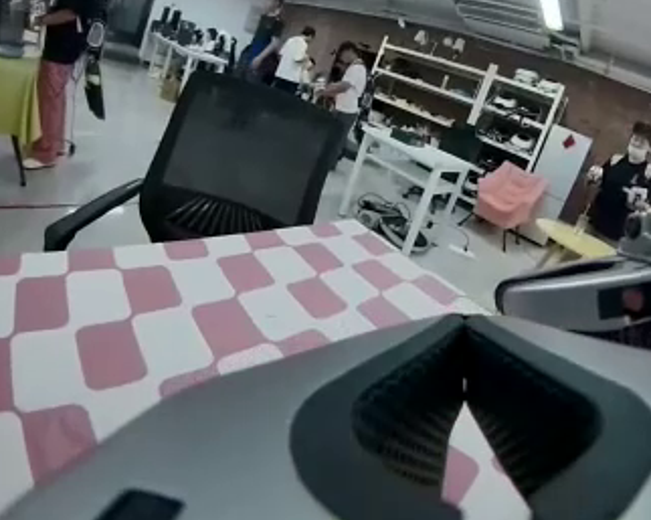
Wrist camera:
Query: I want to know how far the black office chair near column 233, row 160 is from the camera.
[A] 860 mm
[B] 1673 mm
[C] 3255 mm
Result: [A] 860 mm
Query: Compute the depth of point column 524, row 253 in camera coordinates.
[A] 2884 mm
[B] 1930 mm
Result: [A] 2884 mm
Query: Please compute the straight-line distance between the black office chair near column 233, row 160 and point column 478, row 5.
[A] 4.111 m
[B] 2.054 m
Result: [A] 4.111 m
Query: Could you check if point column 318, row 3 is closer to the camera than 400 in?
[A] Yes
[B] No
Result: [A] Yes
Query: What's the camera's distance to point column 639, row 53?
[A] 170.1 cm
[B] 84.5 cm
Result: [A] 170.1 cm
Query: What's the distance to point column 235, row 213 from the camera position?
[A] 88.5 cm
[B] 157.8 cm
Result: [A] 88.5 cm
